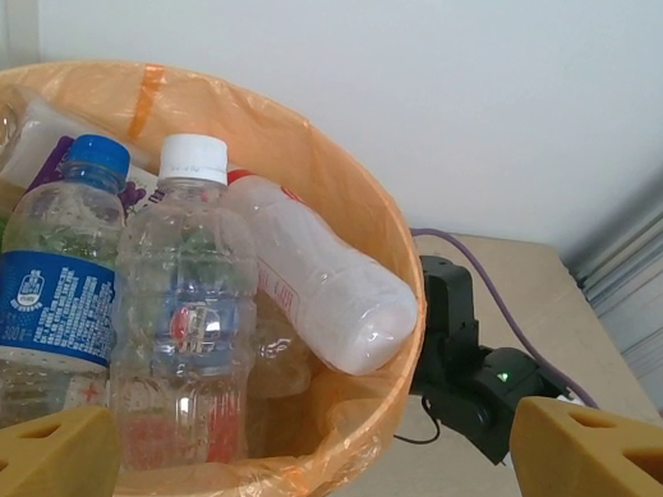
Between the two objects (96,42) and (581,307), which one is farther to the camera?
(581,307)

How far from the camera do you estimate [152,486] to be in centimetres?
16.3

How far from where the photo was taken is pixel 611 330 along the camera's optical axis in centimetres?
90.6

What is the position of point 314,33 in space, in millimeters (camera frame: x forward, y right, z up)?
(536, -18, 233)

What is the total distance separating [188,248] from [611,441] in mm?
165

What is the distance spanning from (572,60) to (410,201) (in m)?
0.283

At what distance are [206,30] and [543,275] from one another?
26.45 inches

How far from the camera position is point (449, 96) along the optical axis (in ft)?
2.094

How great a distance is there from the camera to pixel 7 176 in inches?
10.69

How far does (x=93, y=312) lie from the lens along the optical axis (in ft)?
0.662

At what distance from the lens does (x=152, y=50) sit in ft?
1.678

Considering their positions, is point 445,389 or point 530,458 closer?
point 530,458

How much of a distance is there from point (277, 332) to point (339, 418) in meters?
0.061

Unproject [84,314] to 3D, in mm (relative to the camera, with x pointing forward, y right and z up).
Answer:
(199, -101, -27)

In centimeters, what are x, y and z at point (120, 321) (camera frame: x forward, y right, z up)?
(19.9, -8.6, -3.0)

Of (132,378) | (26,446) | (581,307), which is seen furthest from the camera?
(581,307)

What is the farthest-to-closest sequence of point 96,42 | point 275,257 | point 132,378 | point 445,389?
point 96,42
point 445,389
point 275,257
point 132,378

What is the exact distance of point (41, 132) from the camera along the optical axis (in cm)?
27.1

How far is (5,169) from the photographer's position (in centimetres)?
26.8

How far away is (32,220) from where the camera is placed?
8.31 inches

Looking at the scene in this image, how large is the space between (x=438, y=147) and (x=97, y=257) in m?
0.569

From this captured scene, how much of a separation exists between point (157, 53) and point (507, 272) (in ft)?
2.050

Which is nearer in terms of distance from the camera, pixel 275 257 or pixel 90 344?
pixel 90 344
